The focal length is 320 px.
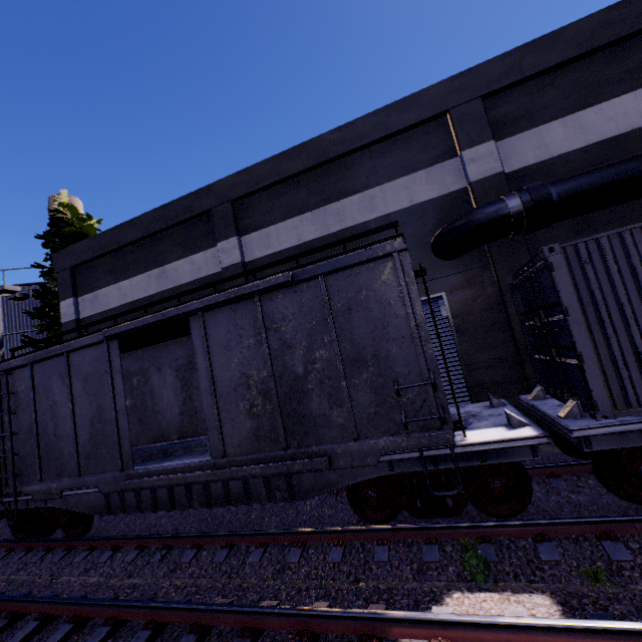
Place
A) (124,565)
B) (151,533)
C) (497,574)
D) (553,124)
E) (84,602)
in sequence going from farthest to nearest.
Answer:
1. (553,124)
2. (151,533)
3. (124,565)
4. (84,602)
5. (497,574)

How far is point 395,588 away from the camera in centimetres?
446

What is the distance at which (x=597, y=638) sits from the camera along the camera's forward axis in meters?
2.90

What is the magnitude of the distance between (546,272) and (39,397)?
11353 mm

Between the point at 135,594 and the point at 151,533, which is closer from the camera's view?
the point at 135,594

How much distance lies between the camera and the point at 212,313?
649 centimetres

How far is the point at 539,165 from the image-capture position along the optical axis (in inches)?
365

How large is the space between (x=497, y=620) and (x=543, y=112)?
1188 cm

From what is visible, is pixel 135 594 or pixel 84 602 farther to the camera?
pixel 135 594

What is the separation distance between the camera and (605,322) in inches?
184

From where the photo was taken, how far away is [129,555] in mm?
6816

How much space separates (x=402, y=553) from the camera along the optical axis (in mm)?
5043

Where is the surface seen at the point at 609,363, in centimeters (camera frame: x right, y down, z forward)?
(419, 62, 466)

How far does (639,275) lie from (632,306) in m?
0.45

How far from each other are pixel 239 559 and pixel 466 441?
460 cm

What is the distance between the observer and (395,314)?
530 cm

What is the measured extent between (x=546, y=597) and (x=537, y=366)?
14.3 feet

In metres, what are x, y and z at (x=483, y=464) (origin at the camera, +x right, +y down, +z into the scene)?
(2.47, 2.20, 4.90)

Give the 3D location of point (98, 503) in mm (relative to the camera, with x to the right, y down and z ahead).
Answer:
(-5105, 4183, 7375)

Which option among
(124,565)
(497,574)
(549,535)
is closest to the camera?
(497,574)

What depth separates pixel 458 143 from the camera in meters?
9.83

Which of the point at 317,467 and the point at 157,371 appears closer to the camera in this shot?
the point at 317,467

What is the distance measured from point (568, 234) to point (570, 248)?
17.2 ft
